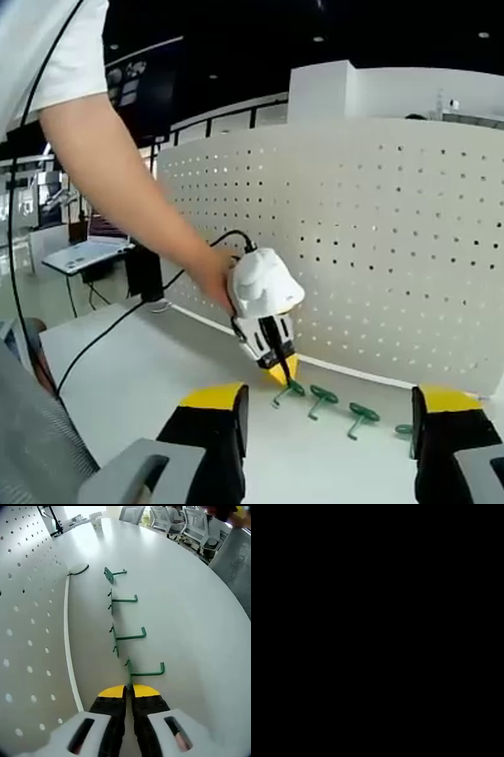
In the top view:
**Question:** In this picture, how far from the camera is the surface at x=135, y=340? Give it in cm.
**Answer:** Depth: 49 cm.

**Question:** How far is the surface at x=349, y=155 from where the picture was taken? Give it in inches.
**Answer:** Approximately 12 in.

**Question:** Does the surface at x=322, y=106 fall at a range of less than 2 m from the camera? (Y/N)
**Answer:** N

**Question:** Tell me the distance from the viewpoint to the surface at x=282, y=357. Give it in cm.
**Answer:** Somewhere near 35 cm.

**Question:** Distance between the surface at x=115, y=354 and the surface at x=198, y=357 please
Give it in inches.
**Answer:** Just about 7 in.

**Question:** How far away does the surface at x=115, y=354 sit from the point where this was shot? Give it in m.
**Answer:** It's about 0.44 m away.

